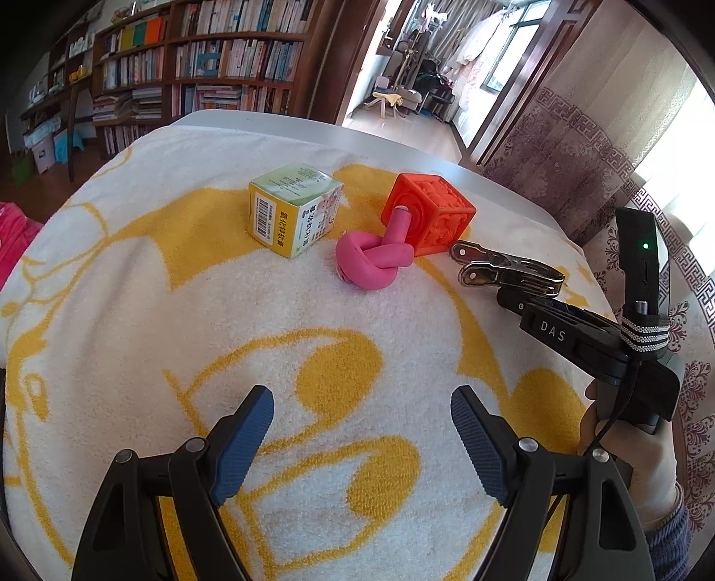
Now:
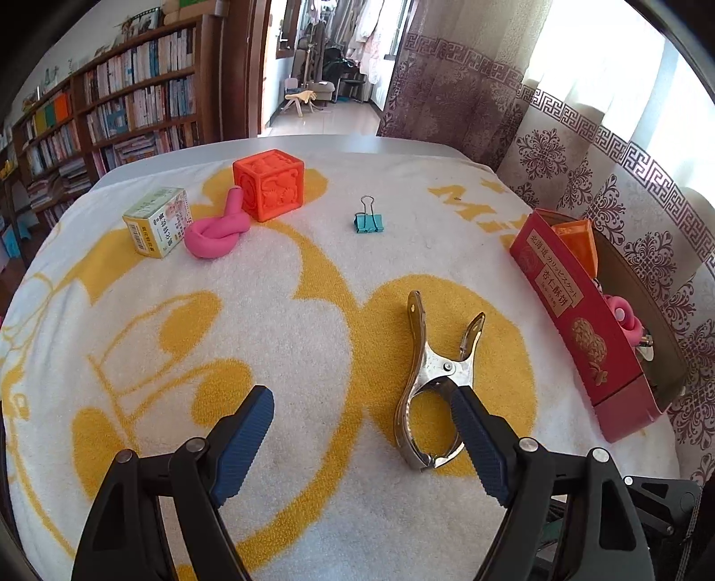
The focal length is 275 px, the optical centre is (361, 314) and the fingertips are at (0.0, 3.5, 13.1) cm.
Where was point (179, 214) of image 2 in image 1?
[327, 211]
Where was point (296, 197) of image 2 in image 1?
[449, 241]
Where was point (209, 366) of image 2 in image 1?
[374, 444]
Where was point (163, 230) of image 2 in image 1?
[306, 226]
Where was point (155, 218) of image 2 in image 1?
[306, 209]
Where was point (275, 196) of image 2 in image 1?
[436, 235]
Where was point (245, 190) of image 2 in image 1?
[410, 215]
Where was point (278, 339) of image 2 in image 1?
[445, 421]
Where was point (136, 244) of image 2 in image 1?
[253, 225]
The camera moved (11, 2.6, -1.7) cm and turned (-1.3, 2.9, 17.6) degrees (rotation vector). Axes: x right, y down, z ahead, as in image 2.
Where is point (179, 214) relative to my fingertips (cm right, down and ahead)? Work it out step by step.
Same point in image 1: (327, 211)
Lens distortion: too large to triangulate
Depth by eye ≈ 19.6 cm
Right of the camera ≈ -16.4 cm
Down from the camera ≈ -9.1 cm
From the fingertips = (right, down, depth) - fingertips = (-16.4, -9.1, 19.6) - (0.0, 3.5, 13.1) = (-16.4, -12.6, 6.5) cm
If I closed now, would that point be between the fingertips? no
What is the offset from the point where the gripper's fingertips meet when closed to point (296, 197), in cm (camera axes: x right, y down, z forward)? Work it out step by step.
Same point in image 1: (449, 241)
Lens distortion: too large to triangulate
Depth by eye ≈ 25.3 cm
Right of the camera ≈ -6.6 cm
Down from the camera ≈ -11.8 cm
From the fingertips = (right, down, depth) - fingertips = (-6.6, -11.8, 25.3) - (0.0, 3.5, 13.1) = (-6.6, -15.3, 12.2) cm
If I closed now, would that point be between the fingertips? no
